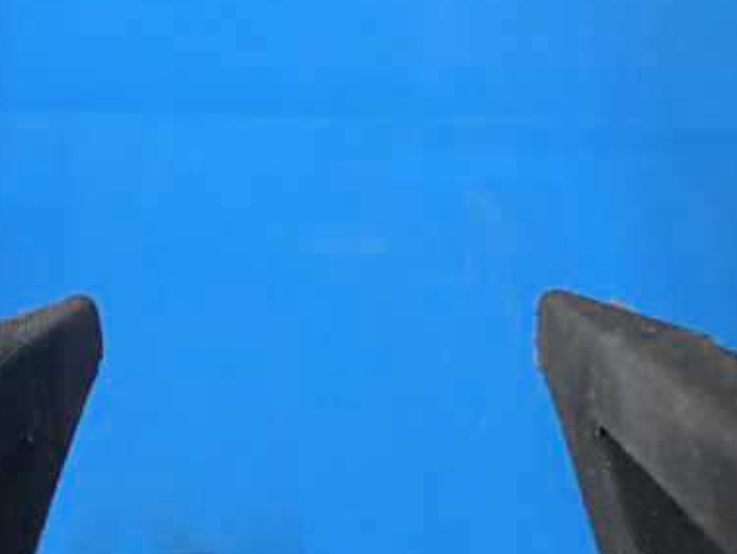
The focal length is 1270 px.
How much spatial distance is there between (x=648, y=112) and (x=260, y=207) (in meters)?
0.177

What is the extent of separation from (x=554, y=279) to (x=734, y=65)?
14.6cm

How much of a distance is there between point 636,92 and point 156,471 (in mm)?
268

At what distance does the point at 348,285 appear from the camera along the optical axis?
1.631 feet

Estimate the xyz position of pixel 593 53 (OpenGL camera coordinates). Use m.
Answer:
(0.100, 0.100, -0.570)

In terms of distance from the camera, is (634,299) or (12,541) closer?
(12,541)

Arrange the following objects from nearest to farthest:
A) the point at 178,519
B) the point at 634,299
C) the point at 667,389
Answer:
the point at 667,389, the point at 178,519, the point at 634,299

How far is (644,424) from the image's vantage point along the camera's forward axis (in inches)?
4.92

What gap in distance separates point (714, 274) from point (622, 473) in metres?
0.399

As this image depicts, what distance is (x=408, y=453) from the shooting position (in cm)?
46.3

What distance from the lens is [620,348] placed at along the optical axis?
132 millimetres

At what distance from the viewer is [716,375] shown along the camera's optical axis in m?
0.120

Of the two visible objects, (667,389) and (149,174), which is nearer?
(667,389)

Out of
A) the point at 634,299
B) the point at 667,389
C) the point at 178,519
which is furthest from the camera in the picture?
the point at 634,299

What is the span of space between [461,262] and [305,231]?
6.3 centimetres

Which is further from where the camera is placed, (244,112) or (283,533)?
(244,112)

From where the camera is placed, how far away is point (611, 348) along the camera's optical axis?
135mm

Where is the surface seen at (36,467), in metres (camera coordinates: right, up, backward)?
(-0.035, -0.020, -0.134)

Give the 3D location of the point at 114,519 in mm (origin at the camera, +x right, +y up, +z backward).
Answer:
(-88, -84, -439)

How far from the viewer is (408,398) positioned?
47.5cm

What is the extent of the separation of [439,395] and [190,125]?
0.157 m

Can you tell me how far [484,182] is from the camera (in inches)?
20.85

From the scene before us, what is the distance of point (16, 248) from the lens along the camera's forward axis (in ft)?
1.605
